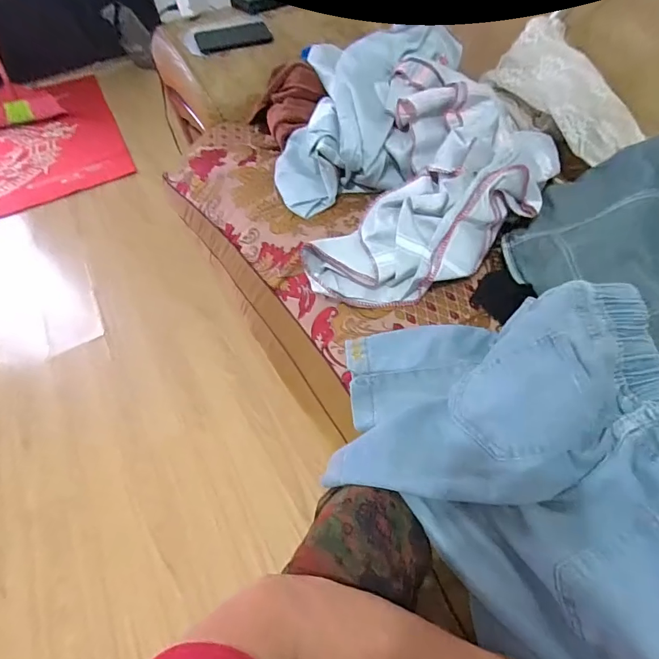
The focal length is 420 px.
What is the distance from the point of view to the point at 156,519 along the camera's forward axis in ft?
2.759

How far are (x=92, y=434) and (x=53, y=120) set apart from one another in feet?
6.016

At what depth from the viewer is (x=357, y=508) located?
38.2 centimetres

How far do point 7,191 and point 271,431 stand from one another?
1607 mm

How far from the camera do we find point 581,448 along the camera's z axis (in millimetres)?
382

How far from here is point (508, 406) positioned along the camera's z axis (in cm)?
39.4

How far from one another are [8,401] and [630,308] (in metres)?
1.282

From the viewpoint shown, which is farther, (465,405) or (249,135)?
(249,135)

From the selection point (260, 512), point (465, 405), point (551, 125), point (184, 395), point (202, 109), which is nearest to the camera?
point (465, 405)

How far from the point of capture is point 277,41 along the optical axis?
3.000 feet

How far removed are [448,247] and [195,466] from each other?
2.282 feet

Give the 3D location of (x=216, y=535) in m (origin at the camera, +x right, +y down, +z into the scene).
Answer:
(-0.217, 0.398, 0.803)

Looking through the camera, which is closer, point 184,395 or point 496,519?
point 496,519

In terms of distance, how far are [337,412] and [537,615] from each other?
276 millimetres

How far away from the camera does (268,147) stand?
817 millimetres

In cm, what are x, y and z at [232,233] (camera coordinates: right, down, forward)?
(-16.8, -16.7, 72.5)

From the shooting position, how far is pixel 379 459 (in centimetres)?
41.3

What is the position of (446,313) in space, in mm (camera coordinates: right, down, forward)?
(149, -20, 530)

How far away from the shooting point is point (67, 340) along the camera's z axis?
1165mm

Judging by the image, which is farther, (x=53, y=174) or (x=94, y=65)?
(x=94, y=65)

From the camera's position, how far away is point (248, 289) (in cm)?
67.2

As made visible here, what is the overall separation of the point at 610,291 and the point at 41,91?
102.12 inches

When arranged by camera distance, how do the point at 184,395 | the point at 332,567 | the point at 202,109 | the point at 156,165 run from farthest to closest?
the point at 156,165, the point at 184,395, the point at 202,109, the point at 332,567
